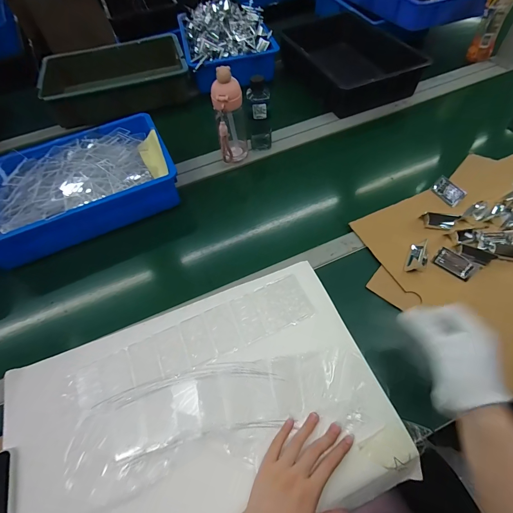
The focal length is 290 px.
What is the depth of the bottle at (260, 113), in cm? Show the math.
Edges: (257, 75), (260, 150)
Physical span ~ 17.8 cm
Span in pixels = sqrt((260 - 257)**2 + (150 - 75)**2) = 75 px
Depth = focal length * physical span / span in pixels = 290 * 17.8 / 75 = 68.8 cm
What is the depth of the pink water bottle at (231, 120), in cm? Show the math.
Edges: (222, 65), (236, 162)
Physical span ~ 21.5 cm
Span in pixels = sqrt((236 - 222)**2 + (162 - 65)**2) = 98 px
Depth = focal length * physical span / span in pixels = 290 * 21.5 / 98 = 63.6 cm
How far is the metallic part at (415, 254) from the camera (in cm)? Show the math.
Edges: (423, 241), (415, 271)
Physical span ~ 5.6 cm
Span in pixels = sqrt((423 - 415)**2 + (271 - 241)**2) = 31 px
Depth = focal length * physical span / span in pixels = 290 * 5.6 / 31 = 52.4 cm
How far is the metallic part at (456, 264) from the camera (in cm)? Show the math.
Edges: (436, 253), (472, 274)
Physical span ~ 7.2 cm
Span in pixels = sqrt((472 - 436)**2 + (274 - 253)**2) = 42 px
Depth = focal length * physical span / span in pixels = 290 * 7.2 / 42 = 49.7 cm
